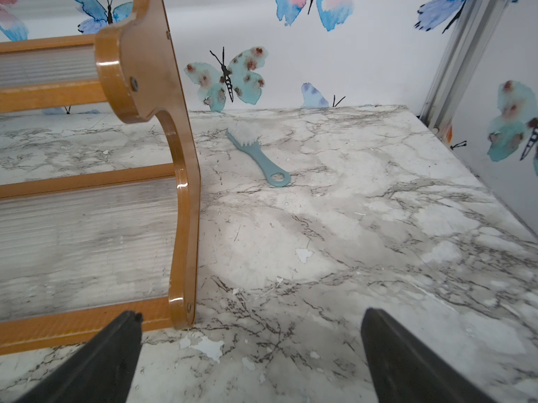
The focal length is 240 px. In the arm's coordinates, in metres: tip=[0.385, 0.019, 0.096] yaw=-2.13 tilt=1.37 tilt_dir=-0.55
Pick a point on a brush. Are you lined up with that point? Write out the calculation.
Brush: pixel (256, 153)
Spot straight below the gripper: (253, 392)
Error right in the picture ≈ 0.009 m
Error up in the picture ≈ 0.259 m
Picture right, in the arm's axes = (cos(yaw), sin(yaw)) = (cos(-2.13), sin(-2.13)) = (-0.531, -0.848)
Picture up, in the arm's axes = (-sin(yaw), cos(yaw)) = (0.848, -0.531)
Move = error right · picture right + error up · picture up = 0.009 · (-0.531, -0.848) + 0.259 · (0.848, -0.531) = (0.215, -0.145) m
Target = tip + move = (0.385, 0.019) + (0.215, -0.145) = (0.600, -0.126) m
Length of the move = √(0.215² + (-0.145)²) = 0.259 m
Lined up (within 0.02 m)? 0.259 ≥ 0.02, so no
